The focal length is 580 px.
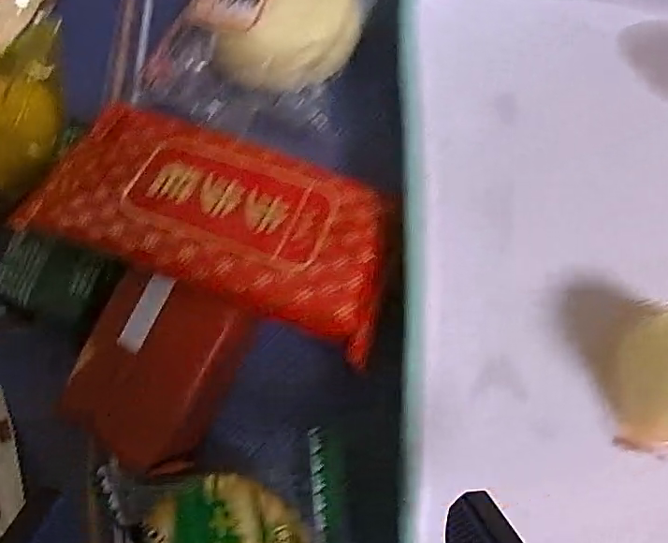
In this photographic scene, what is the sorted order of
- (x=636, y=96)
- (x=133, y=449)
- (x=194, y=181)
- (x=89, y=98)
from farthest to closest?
(x=89, y=98) → (x=636, y=96) → (x=194, y=181) → (x=133, y=449)

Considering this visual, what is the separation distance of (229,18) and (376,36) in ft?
0.225

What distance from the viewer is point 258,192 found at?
17.1cm

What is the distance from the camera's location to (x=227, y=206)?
16.7 cm

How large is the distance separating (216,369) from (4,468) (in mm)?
86

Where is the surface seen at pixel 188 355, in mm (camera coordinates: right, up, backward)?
(-41, -24, -158)

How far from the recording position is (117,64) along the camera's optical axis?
0.758 ft

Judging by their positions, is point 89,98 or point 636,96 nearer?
point 636,96

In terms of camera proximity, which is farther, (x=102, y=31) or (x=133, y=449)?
(x=102, y=31)

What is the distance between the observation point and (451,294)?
0.176 meters

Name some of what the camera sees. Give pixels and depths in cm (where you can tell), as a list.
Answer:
- red box (151,372): 15.8 cm
- clear-wrapped cream bun (283,17)
- dark green packet (50,278): 17.1 cm
- red patterned packet (207,222): 16.3 cm

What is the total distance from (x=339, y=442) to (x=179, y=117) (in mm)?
120

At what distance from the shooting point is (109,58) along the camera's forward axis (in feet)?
0.764

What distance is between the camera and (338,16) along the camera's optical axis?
0.183 metres

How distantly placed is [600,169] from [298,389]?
0.127m

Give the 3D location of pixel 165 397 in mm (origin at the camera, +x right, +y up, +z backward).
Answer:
(-48, -35, -155)

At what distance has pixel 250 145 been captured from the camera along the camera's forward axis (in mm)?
182

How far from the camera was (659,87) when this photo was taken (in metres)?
0.192
